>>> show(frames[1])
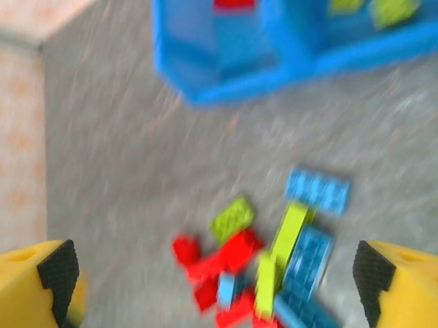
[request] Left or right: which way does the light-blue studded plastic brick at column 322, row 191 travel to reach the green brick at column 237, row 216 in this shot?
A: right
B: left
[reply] B
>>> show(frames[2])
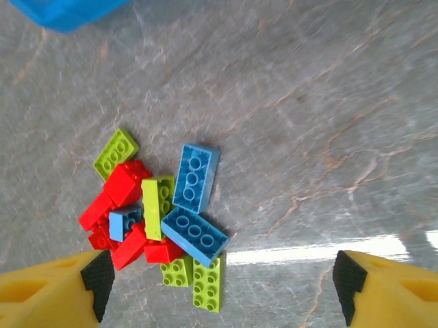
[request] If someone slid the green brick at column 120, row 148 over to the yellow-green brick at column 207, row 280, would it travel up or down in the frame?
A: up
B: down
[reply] B
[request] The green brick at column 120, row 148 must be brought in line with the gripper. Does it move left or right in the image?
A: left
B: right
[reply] B
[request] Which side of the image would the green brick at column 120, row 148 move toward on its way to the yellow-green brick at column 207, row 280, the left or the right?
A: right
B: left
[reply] A
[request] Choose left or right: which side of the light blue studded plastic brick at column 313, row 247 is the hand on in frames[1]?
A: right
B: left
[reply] B
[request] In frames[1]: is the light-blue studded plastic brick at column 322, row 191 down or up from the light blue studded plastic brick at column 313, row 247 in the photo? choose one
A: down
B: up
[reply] B
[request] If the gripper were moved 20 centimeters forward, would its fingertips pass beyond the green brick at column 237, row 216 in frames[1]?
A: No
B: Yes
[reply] A
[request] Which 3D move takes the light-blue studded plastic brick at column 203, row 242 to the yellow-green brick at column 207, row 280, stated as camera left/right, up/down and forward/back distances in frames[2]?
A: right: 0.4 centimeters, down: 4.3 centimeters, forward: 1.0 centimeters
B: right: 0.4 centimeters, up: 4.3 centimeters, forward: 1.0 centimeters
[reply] A
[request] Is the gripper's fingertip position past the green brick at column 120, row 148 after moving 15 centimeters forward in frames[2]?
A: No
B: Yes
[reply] A
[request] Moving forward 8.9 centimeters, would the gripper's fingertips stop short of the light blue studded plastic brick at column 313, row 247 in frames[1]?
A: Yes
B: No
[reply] A
